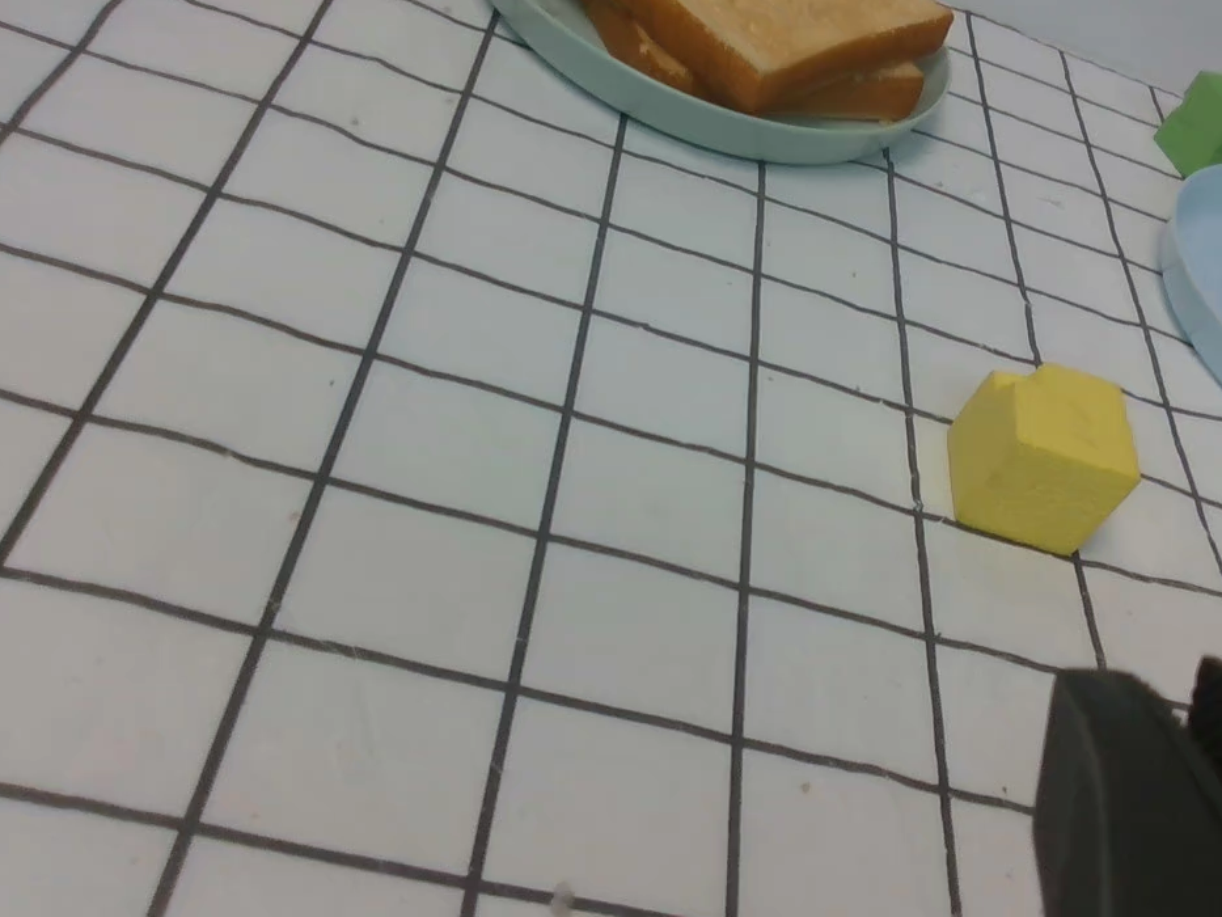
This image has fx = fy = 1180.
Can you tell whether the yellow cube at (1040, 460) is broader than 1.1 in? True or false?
True
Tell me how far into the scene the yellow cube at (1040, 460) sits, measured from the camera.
29.6 cm
